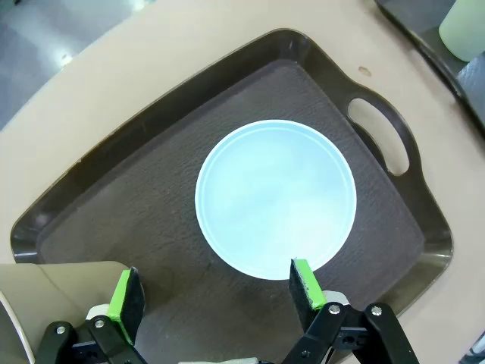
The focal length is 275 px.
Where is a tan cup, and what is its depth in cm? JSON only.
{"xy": [45, 296], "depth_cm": 10.3}
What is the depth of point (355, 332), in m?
0.088
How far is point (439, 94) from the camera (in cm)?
25.3
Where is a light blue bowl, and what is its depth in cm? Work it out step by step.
Pixel: (274, 197)
Edges: (200, 224), (351, 173)
Span in pixels = sqrt((351 - 200)^2 + (224 - 173)^2) = 159 px
Physical span: about 11.3 cm
Depth = focal length * physical span / span in pixels = 275 * 11.3 / 159 = 19.5 cm
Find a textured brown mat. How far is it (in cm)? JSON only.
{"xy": [144, 205], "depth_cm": 24.4}
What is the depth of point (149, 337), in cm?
22.5
